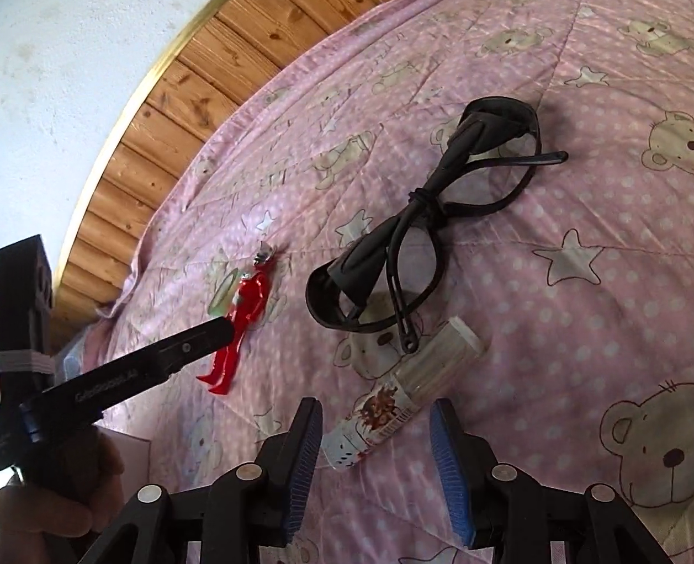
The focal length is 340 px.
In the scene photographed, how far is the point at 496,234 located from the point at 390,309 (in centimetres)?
5.9

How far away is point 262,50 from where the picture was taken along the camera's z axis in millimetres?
435

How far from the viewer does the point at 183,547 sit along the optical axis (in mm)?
57

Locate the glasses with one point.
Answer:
(432, 229)

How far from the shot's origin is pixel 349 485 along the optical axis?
128 mm

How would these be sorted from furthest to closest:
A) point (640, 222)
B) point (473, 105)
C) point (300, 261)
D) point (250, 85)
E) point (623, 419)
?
point (250, 85) > point (300, 261) > point (473, 105) > point (640, 222) > point (623, 419)

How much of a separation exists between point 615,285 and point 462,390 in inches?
2.73

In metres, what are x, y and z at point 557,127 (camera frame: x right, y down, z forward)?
(0.105, -0.083, 0.138)

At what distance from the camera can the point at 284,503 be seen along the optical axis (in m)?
0.068

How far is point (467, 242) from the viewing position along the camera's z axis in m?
0.147

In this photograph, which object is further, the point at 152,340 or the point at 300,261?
the point at 152,340

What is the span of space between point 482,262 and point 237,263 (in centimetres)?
23.9

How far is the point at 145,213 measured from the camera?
0.607 m

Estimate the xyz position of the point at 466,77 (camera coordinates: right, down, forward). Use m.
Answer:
(0.085, -0.158, 0.213)

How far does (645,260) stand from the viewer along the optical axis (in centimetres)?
8.6

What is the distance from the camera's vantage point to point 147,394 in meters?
0.369

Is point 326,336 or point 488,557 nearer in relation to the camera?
point 488,557

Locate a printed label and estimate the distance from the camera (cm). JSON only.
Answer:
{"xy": [376, 411], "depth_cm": 12.7}

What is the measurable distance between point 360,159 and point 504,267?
15.7cm
